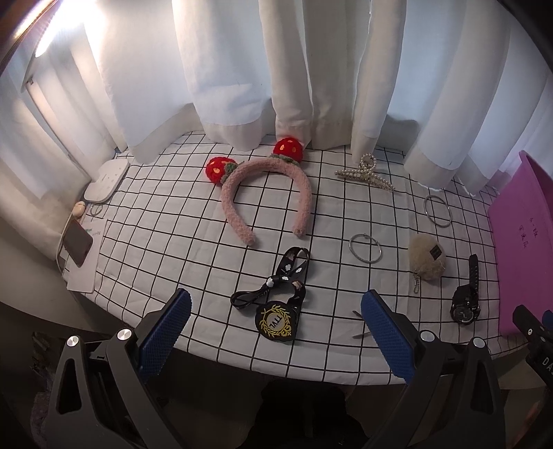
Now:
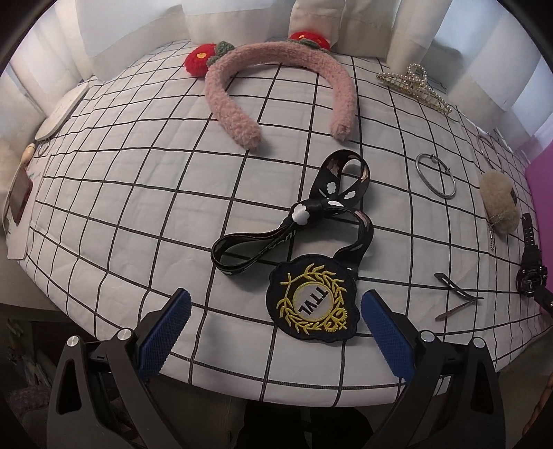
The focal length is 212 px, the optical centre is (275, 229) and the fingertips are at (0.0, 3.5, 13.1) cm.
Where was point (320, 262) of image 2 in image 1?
[279, 304]
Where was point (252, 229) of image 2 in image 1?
[248, 288]
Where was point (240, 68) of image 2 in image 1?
[242, 179]
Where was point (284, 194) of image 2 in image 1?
[265, 270]
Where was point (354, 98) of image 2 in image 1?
[310, 204]
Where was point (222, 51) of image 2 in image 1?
[229, 171]
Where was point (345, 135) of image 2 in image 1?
[300, 234]
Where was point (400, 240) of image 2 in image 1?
[329, 293]
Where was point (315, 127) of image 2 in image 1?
[285, 227]
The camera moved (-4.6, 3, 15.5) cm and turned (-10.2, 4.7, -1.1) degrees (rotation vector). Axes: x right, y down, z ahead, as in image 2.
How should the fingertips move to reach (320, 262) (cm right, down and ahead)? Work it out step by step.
In image 1: (279, 304)
Lens distortion: small
With the camera's turn undone = (279, 304) rotated by (10.2, -4.7, 1.1) degrees = (261, 264)
Disparity in x = 261 - 320 = -59 px
Pixels from centre = 261 - 275 = -14 px
Depth = (focal length * move right - pixels from centre * move ahead) / disparity = (212 * (-4.6) - (-14) * 15.5) / (-59) = (-975.2 - (-217)) / (-59) = -758.2 / (-59) = 12.9 cm
Right of the camera = (x - centre x) * depth / focal length = (320 - 275) * 12.9 / 212 = 2.7 cm
Down from the camera = (y - centre y) * depth / focal length = (262 - 229) * 12.9 / 212 = 2.0 cm
From the fingertips = (right, down, depth) - fingertips = (2.7, 2.0, 12.9) - (0.0, 3.5, 13.1) = (2.7, -1.5, -0.2) cm
Between the fingers? maybe
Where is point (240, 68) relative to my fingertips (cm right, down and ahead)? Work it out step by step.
In image 1: (242, 179)
Lens distortion: too large to triangulate
Estimated depth ≈ 19.1 cm
Right of the camera ≈ -4.1 cm
Down from the camera ≈ -18.6 cm
From the fingertips = (right, down, depth) - fingertips = (-4.1, -18.6, 19.1) - (0.0, 3.5, 13.1) = (-4.1, -22.1, 6.0) cm
Between the fingers? no
